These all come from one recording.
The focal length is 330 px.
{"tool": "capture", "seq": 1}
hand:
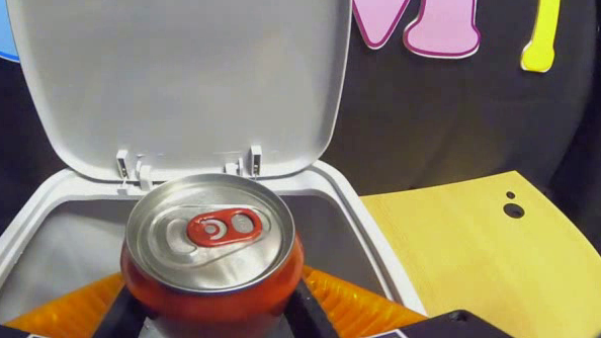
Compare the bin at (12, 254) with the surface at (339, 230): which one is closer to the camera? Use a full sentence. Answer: Of the two, the bin at (12, 254) and the surface at (339, 230), the one nearest the camera is the bin at (12, 254).
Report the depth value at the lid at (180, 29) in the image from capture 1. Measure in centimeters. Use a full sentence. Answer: The estimated depth of the lid at (180, 29) in the image from capture 1 from the camera is 15.1 centimetres.
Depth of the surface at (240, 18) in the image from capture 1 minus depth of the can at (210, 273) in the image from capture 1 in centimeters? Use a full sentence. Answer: Along the depth axis, the surface at (240, 18) in the image from capture 1 lies beyond the can at (210, 273) in the image from capture 1 by 6.2 centimetres.
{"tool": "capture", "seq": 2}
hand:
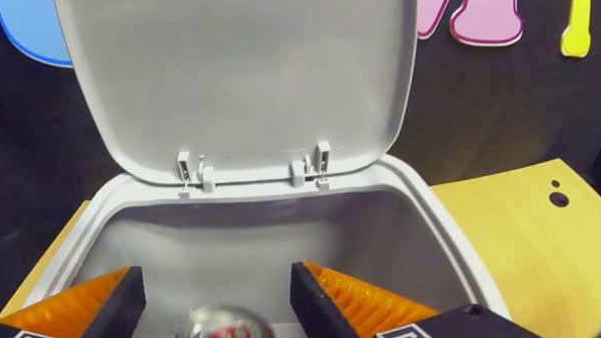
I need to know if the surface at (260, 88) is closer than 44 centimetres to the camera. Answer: Yep.
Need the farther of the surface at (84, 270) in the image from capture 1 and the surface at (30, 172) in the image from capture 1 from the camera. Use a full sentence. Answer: In terms of distance to the camera, between the surface at (84, 270) in the image from capture 1 and the surface at (30, 172) in the image from capture 1 the larger belongs to the surface at (30, 172) in the image from capture 1.
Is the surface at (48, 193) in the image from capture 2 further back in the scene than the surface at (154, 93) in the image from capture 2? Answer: Yep.
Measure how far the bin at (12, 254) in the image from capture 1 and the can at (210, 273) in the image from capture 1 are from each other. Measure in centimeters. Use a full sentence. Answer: The can at (210, 273) in the image from capture 1 lies at a distance from the bin at (12, 254) in the image from capture 1 of about 13.1 centimetres.
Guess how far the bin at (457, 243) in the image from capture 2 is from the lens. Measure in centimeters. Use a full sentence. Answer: The distance from the camera to the bin at (457, 243) in the image from capture 2 is 15.8 centimetres.
